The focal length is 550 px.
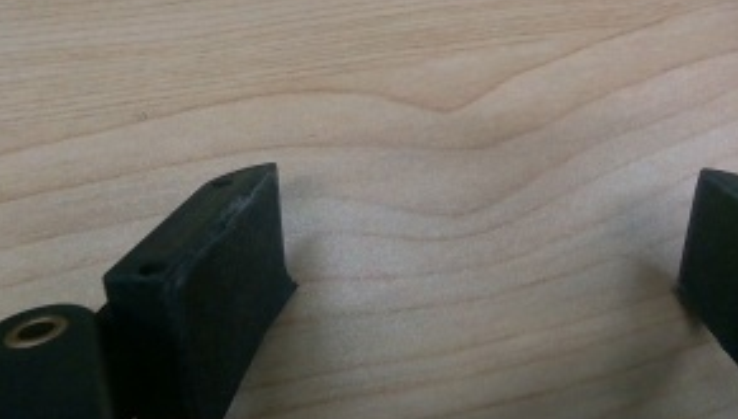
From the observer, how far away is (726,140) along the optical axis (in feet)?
0.36

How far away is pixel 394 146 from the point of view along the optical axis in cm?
11.8

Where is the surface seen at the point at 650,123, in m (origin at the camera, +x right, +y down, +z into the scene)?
(0.061, -0.019, 0.113)

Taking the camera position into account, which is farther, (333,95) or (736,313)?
(333,95)

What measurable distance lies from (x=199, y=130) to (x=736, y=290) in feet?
0.35

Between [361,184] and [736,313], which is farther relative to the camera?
[361,184]

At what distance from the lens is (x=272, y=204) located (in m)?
0.09

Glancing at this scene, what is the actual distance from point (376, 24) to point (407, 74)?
17mm

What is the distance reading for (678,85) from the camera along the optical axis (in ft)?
0.38

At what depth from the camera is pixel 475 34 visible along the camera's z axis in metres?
0.13

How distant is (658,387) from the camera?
9.2 centimetres

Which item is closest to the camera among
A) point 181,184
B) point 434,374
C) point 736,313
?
point 736,313

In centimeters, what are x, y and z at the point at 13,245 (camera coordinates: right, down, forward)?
(-6.9, 0.7, 11.7)

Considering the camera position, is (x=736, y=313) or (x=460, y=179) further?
(x=460, y=179)

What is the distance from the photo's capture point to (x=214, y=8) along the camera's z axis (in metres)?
0.14

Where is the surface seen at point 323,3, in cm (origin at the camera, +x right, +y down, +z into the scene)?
(-1.1, -5.1, 13.6)

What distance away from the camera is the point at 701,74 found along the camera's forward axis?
0.382 ft

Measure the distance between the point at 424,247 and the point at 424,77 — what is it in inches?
1.61

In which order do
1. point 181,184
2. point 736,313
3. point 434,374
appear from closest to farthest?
point 736,313 < point 434,374 < point 181,184

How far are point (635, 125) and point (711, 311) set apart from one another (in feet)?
0.16

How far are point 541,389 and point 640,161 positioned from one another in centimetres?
5.2

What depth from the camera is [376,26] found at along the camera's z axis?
0.13m

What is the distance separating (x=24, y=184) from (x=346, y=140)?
67mm
